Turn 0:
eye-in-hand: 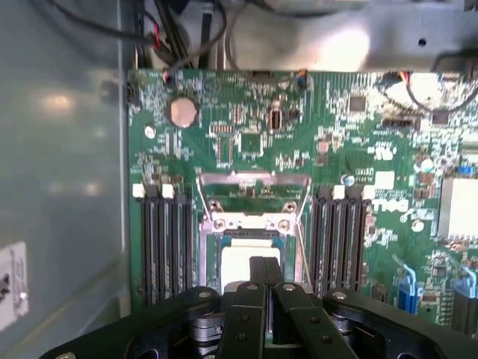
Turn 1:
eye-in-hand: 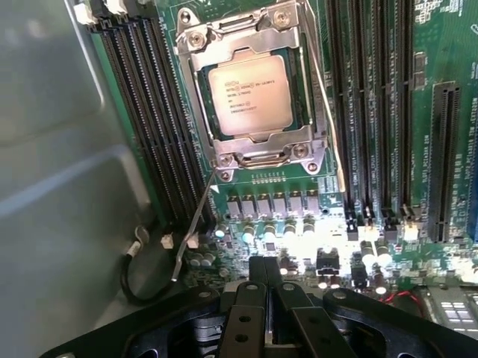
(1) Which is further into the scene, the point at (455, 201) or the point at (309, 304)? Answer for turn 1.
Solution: As for the point at (455, 201) and the point at (309, 304), the farther away is the point at (455, 201).
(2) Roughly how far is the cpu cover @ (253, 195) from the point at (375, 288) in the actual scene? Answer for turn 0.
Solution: distance from the cpu cover @ (253, 195) to the point at (375, 288) is roughly 113 mm
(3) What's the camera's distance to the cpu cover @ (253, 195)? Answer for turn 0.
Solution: The picture puts the cpu cover @ (253, 195) at a depth of 213 mm.
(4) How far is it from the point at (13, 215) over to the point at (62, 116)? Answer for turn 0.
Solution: The point at (13, 215) and the point at (62, 116) are 52 mm apart.
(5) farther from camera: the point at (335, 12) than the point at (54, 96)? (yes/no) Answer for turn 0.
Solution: Yes.
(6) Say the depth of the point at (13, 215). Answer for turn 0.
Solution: The point at (13, 215) lies at roughly 112 mm from the camera.
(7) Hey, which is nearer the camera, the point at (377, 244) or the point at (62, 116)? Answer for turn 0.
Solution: From the camera's viewpoint, the closer of the point at (377, 244) and the point at (62, 116) is the point at (62, 116).
